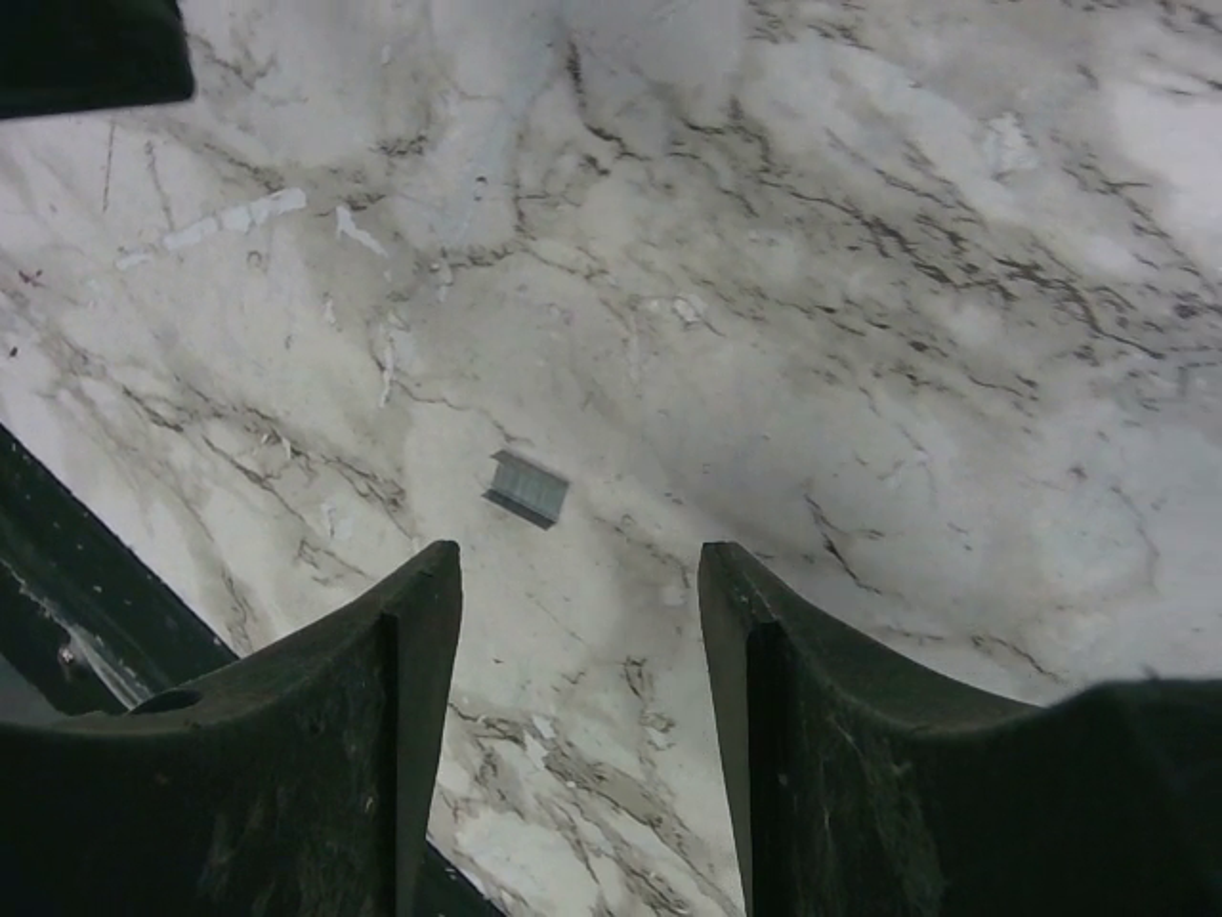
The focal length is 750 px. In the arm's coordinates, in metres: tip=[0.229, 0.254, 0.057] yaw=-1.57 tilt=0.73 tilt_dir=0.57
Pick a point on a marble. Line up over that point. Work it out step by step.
Marble: pixel (837, 287)
Where the gripper would land: (660, 490)
Gap right in the picture: about 0.039 m
Gap up in the picture: about 0.051 m
Picture right, in the arm's axes = (cos(yaw), sin(yaw)) = (cos(-1.57), sin(-1.57)) = (0.001, -1.000)
Picture up, in the arm's axes = (-sin(yaw), cos(yaw)) = (1.000, 0.001)
Move = gap right * picture right + gap up * picture up = 0.039 * (0.001, -1.000) + 0.051 * (1.000, 0.001) = (0.051, -0.039) m
Target = tip + move = (0.229, 0.254) + (0.051, -0.039) = (0.280, 0.215) m
Length of the move = sqrt(0.051^2 + (-0.039)^2) = 0.064 m
Lined up before the move (within 0.02 m)? 0.064 >= 0.02, so no
